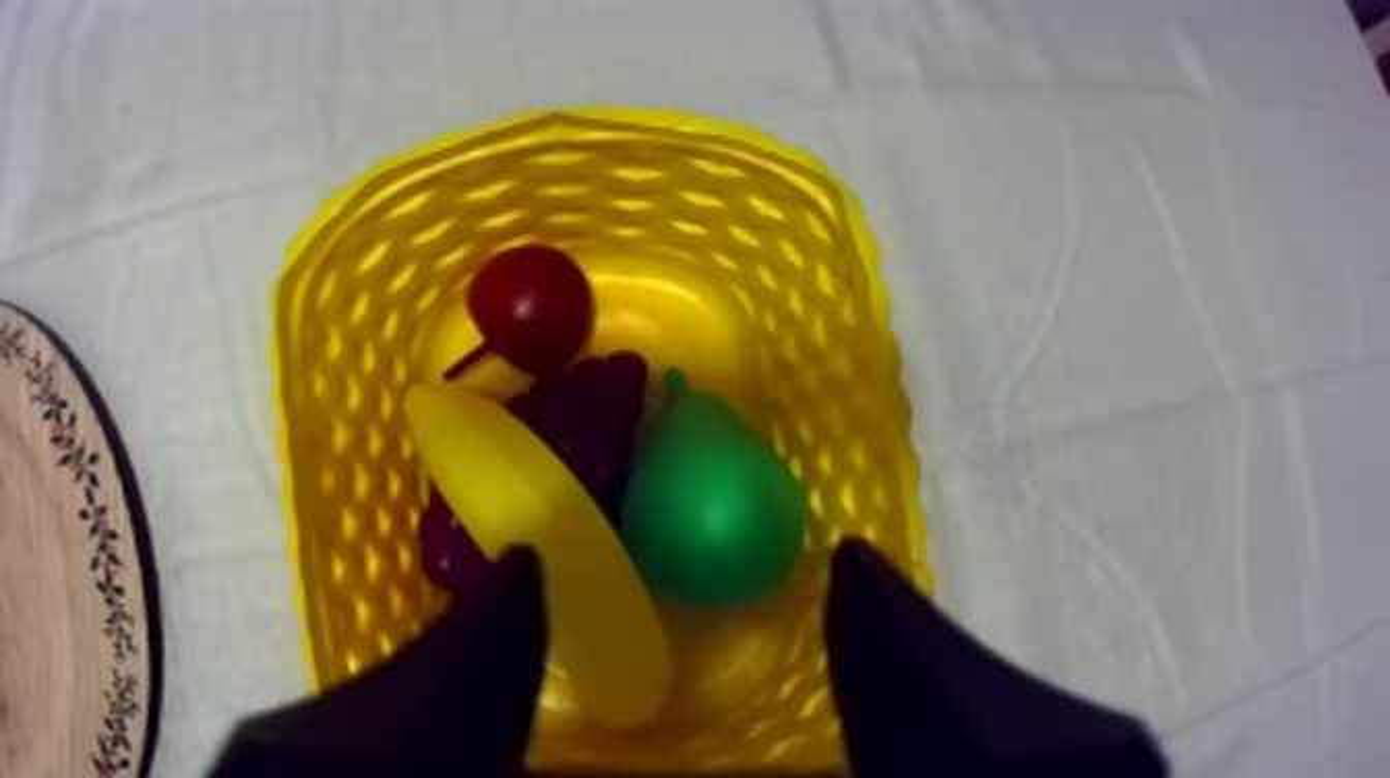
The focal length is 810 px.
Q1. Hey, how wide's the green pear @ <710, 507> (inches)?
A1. 2.5 in

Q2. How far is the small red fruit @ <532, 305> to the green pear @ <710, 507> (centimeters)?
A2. 9.3 cm

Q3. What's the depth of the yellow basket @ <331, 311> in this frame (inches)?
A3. 9.0 in

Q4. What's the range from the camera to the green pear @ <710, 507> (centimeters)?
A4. 25.9 cm

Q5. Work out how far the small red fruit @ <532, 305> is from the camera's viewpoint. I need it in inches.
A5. 10.8 in

